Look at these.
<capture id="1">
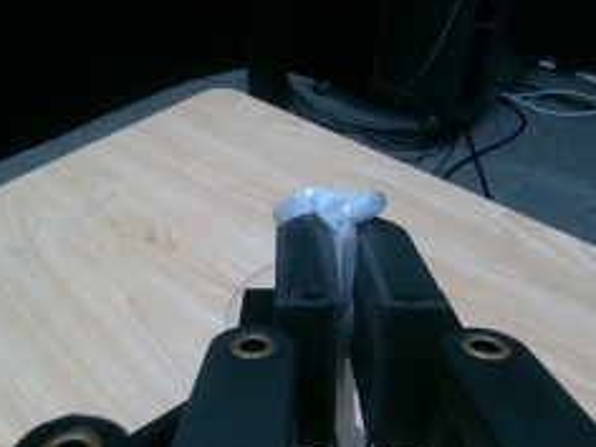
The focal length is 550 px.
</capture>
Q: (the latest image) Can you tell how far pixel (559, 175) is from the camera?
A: Approximately 59.9 inches.
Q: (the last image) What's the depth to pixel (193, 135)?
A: Approximately 19.6 inches.
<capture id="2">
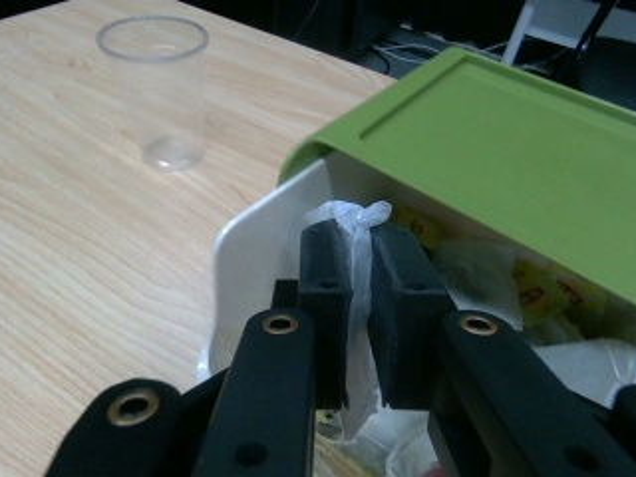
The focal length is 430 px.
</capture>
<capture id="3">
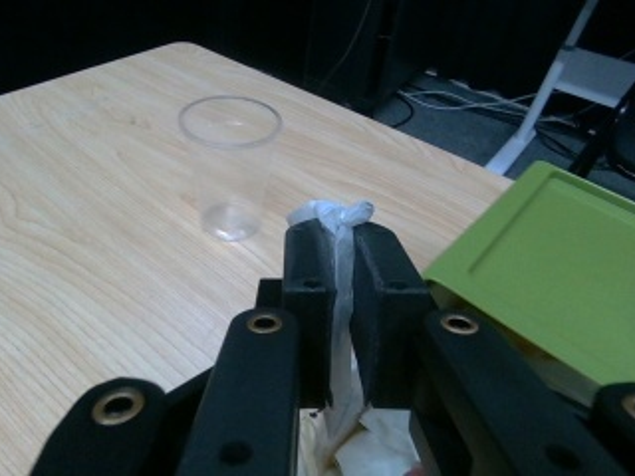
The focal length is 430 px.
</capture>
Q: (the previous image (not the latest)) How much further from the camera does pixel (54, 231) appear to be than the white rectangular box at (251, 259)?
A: Approximately 5.1 inches.
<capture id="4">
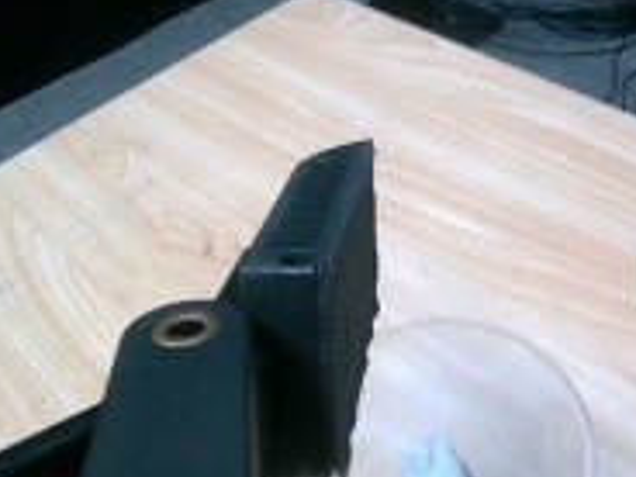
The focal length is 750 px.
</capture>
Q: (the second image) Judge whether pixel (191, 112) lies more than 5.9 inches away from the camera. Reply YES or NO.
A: YES.
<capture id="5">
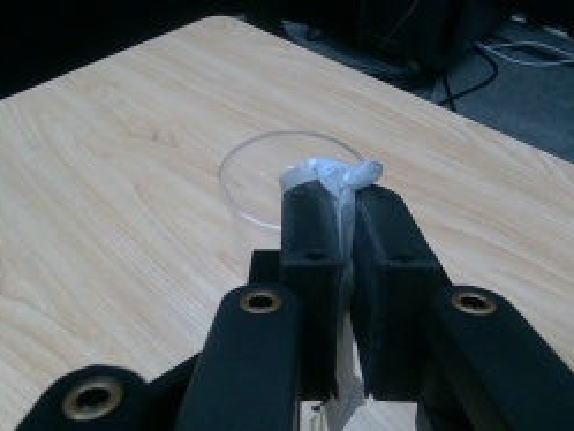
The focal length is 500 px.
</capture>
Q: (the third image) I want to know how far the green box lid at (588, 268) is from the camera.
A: Approximately 7.1 inches.
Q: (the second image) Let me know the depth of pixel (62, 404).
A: Approximately 8.2 inches.
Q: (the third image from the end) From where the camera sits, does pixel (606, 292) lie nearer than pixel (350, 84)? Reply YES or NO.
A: YES.
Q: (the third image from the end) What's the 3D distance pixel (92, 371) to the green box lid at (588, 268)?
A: Approximately 10.2 inches.
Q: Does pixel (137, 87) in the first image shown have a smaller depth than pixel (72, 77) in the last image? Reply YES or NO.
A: NO.
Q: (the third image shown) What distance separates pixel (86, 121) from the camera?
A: Approximately 17.1 inches.
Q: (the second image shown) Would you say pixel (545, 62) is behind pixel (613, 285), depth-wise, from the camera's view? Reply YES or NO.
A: YES.
